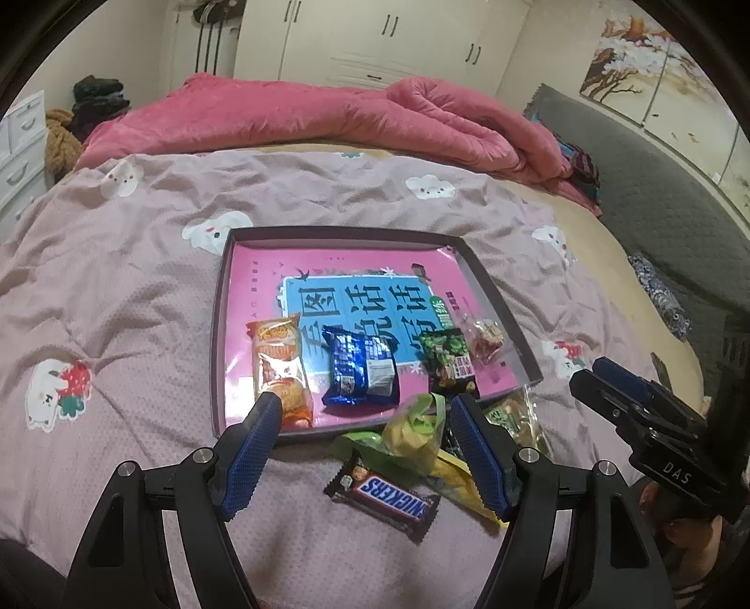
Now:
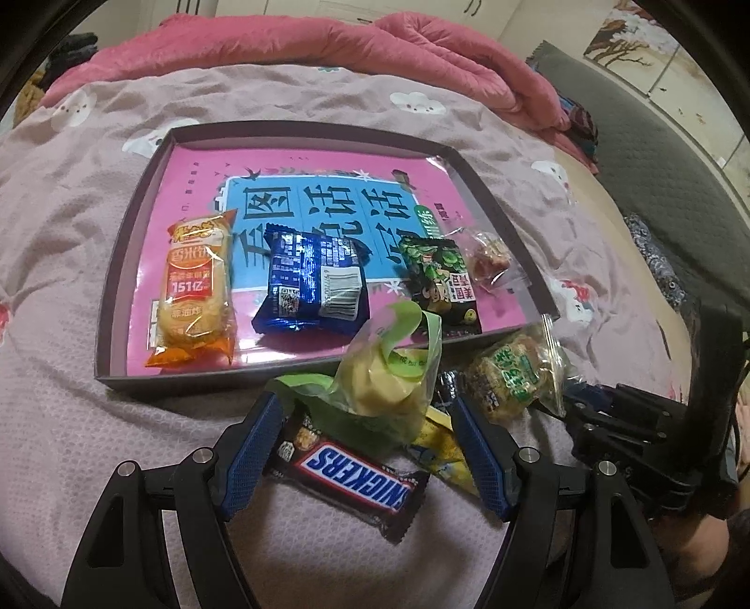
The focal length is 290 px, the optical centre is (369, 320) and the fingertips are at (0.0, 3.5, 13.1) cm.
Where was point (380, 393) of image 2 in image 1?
[409, 443]
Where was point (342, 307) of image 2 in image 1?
[382, 388]
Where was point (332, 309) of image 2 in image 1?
[375, 390]
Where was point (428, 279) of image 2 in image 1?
[439, 363]
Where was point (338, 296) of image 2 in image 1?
[379, 381]
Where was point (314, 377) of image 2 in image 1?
[367, 434]
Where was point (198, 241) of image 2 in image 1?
[278, 341]
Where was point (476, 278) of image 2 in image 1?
[476, 355]
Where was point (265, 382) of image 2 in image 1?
[334, 438]
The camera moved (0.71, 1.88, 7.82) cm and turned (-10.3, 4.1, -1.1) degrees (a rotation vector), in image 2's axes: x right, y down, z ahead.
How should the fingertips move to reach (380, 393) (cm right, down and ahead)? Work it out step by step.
In image 1: (409, 443)
Lens distortion: small
With the camera's turn undone = (409, 443) rotated by (10.3, -4.1, 1.1) degrees = (385, 385)
Disparity in y = 385 − 393 = -8 px, too small to triangulate
Depth by eye ≈ 10.1 cm
Right of the camera = (x − centre x) × depth ÷ focal length = (380 − 369) × 10.1 ÷ 290 = 0.4 cm
Down from the camera = (y − centre y) × depth ÷ focal length = (393 − 320) × 10.1 ÷ 290 = 2.5 cm
From the fingertips = (right, down, depth) − fingertips = (0.4, 2.5, 10.1) − (0.0, 3.5, 13.1) = (0.4, -1.0, -3.0) cm
Between the fingers? maybe
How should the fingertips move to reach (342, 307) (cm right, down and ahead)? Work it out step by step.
In image 1: (382, 388)
Lens distortion: small
With the camera's turn undone = (382, 388) rotated by (10.3, -4.1, 1.1) degrees = (360, 335)
Disparity in y = 335 − 307 = 28 px
Pixels from centre = 335 − 320 = 15 px
Depth = (focal length × move down − pixels from centre × move ahead) ÷ disparity = (290 × 1.88 − 15 × 7.82) ÷ 28 = (545.2 − 117.3) ÷ 28 = 427.9 ÷ 28 = 15.3 cm
Right of the camera = (x − centre x) × depth ÷ focal length = (342 − 369) × 15.3 ÷ 290 = -1.4 cm
Down from the camera = (y − centre y) × depth ÷ focal length = (307 − 320) × 15.3 ÷ 290 = -0.7 cm
From the fingertips = (right, down, depth) − fingertips = (-1.4, -0.7, 15.3) − (0.0, 3.5, 13.1) = (-1.4, -4.2, 2.2) cm
Between the fingers? no
